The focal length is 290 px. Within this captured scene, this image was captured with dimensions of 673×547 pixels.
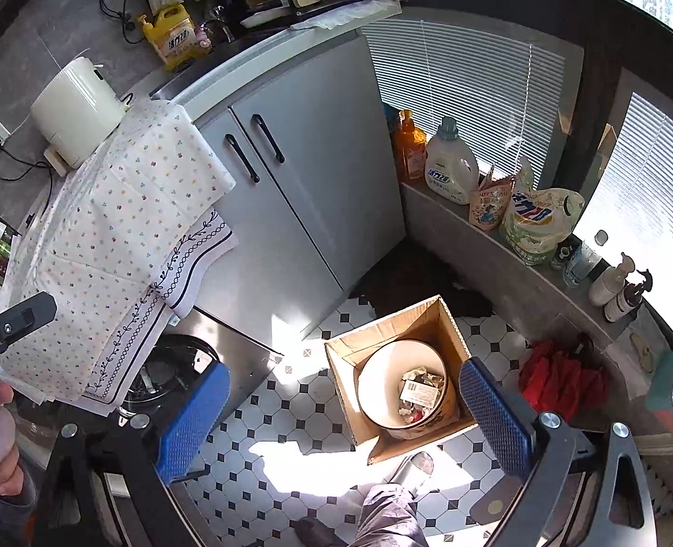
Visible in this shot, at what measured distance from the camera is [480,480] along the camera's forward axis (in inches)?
27.09

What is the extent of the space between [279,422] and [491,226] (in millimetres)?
983

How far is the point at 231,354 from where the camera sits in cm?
84.2

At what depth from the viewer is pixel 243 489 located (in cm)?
87.7

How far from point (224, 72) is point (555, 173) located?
0.71m

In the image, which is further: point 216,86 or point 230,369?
point 230,369

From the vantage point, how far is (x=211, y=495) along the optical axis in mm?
883

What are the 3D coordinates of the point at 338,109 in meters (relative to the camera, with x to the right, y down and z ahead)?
(0.003, -0.351, 0.553)

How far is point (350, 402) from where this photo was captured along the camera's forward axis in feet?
2.09

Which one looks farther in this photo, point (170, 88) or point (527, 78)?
point (170, 88)

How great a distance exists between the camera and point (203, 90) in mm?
360

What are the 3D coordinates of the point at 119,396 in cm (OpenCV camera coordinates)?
(-53.7, 30.0, 51.8)

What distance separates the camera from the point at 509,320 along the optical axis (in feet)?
2.93

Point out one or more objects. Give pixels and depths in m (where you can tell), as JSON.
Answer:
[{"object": "open cardboard box", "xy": [443, 320]}, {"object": "round white bin", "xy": [382, 369], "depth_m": 0.793}, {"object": "black-and-white tiled floor", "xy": [268, 426], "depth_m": 0.990}, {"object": "red cloth", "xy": [556, 379], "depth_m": 0.600}, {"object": "floral cloth", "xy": [122, 218], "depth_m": 0.369}]

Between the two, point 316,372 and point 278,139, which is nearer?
point 278,139

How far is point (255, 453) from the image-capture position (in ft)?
3.11

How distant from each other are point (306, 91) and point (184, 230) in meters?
0.34

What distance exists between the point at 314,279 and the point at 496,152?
2.098 ft
